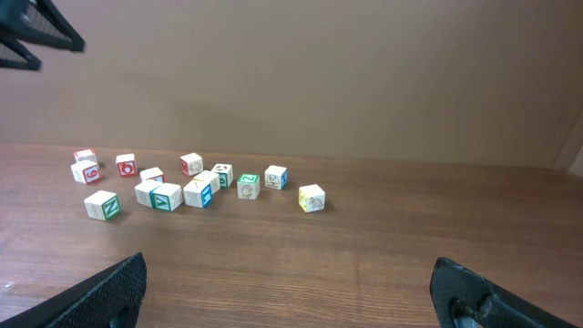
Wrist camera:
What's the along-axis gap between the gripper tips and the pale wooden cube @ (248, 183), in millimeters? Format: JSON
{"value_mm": 343}
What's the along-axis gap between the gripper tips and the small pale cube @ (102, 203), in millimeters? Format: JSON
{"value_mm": 274}
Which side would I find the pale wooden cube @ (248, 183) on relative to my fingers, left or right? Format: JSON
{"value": "left"}
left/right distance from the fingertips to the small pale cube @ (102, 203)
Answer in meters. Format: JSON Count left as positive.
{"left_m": 0.261}
